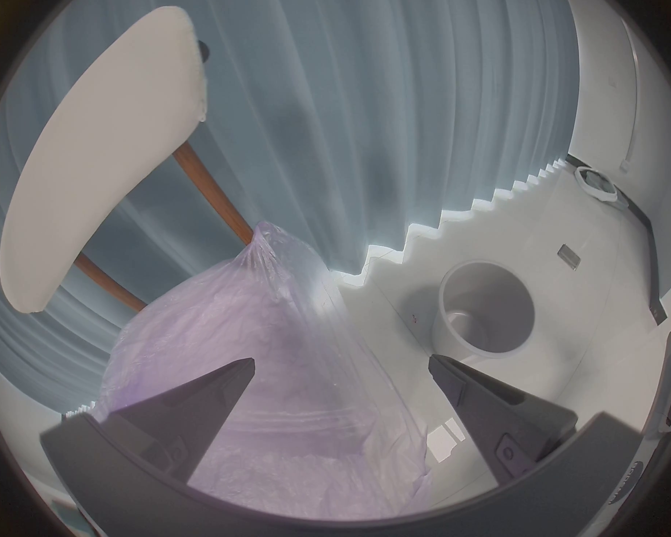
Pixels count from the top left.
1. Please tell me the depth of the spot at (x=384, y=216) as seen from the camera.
That's 24.4 inches.
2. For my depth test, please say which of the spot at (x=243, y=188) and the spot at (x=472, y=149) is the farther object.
The spot at (x=472, y=149) is more distant.
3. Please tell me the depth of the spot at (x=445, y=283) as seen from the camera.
Approximately 14.3 inches.
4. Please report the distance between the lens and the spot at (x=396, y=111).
Looks like 13.3 inches.
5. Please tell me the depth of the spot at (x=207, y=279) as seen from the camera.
The camera is 8.1 inches from the spot at (x=207, y=279).
